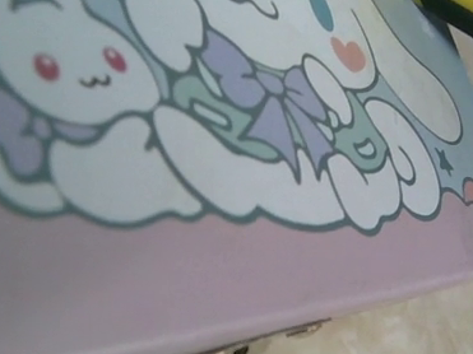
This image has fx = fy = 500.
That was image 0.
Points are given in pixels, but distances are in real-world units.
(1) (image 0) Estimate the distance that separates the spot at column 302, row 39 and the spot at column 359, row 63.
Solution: Around 1.4 cm.
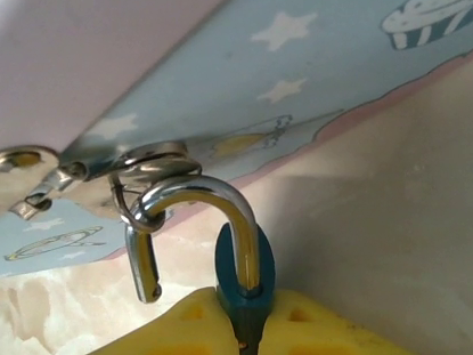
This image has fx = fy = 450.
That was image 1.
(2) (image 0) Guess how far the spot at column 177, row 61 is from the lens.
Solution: Around 5.1 cm.
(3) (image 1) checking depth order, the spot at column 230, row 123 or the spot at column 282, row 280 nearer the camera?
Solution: The spot at column 230, row 123.
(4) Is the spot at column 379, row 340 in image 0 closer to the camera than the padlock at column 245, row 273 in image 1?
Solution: No.
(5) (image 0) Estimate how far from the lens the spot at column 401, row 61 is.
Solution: Around 9.2 cm.
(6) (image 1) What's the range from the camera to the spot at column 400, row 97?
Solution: Around 8.4 cm.
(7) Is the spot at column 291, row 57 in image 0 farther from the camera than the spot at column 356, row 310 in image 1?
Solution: No.
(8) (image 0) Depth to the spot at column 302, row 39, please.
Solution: Around 6.9 cm.
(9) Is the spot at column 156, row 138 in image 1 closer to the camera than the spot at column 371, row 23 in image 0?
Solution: Yes.
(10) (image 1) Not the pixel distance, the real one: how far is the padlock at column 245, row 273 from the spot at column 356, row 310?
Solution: Around 2.7 cm.
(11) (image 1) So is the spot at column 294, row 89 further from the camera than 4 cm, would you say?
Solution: Yes.
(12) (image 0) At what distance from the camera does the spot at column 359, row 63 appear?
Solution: Around 7.9 cm.
